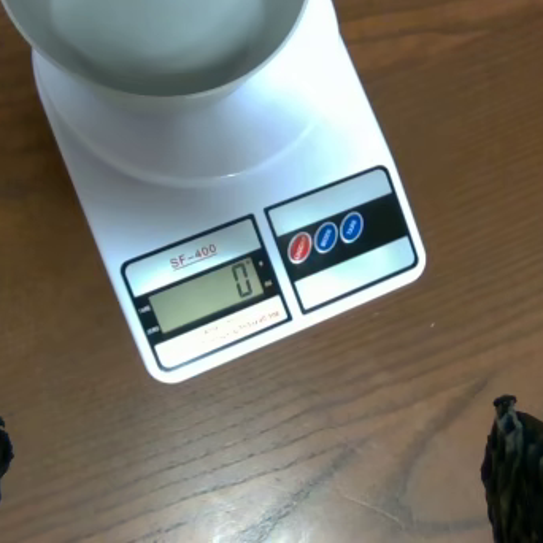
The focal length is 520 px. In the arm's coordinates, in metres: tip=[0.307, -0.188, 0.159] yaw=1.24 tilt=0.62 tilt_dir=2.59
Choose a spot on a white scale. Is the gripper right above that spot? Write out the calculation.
White scale: pixel (251, 246)
Going straight down, the gripper lands at: (198, 376)
Gap right in the picture ≈ 0.023 m
Gap up in the picture ≈ 0.062 m
Picture right, in the arm's axes = (cos(yaw), sin(yaw)) = (cos(1.24), sin(1.24)) = (0.325, 0.946)
Picture up, in the arm's axes = (-sin(yaw), cos(yaw)) = (-0.946, 0.325)
Move = gap right × picture right + gap up × picture up = 0.023 × (0.325, 0.946) + 0.062 × (-0.946, 0.325) = (-0.051, 0.042) m
New position = tip + move = (0.307, -0.188) + (-0.051, 0.042) = (0.256, -0.146) m
Length of the move = √((-0.051)² + 0.042²) = 0.066 m
Lined up (within 0.02 m)? 0.066 ≥ 0.02, so no
